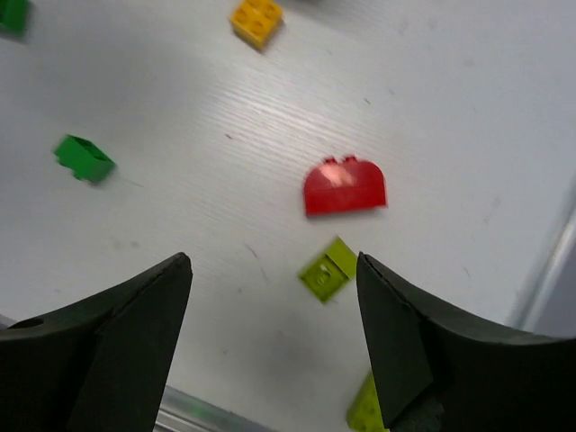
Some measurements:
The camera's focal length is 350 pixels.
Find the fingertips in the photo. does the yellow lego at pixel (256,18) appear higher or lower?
higher
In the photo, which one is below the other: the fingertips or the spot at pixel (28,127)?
the fingertips
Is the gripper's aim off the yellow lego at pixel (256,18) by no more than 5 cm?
yes
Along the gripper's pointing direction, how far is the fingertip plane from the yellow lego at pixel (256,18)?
21.7 cm
